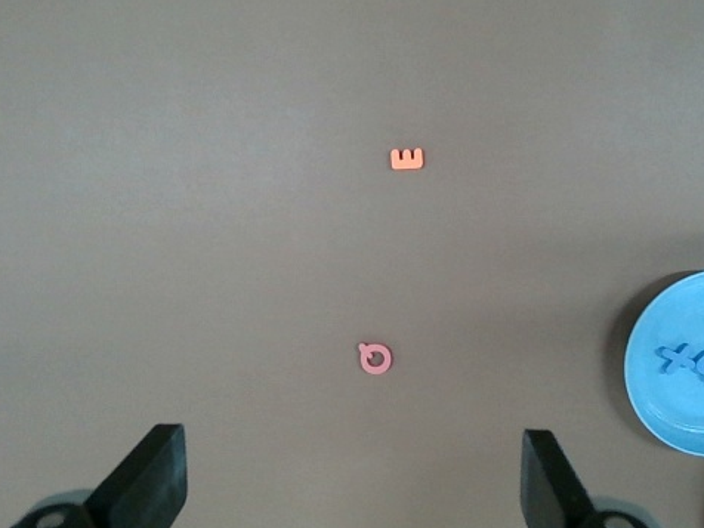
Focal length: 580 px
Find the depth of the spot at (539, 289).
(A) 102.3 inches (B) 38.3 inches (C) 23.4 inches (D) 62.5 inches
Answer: C
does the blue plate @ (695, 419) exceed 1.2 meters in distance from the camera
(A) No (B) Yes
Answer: A
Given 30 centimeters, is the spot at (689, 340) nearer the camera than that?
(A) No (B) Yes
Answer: A
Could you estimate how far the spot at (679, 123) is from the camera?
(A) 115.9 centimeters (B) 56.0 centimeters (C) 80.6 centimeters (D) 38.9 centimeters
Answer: B
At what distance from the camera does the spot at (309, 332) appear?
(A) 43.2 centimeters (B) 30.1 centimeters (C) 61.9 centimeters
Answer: C
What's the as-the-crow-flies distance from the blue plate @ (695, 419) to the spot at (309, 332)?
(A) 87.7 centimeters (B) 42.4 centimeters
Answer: B
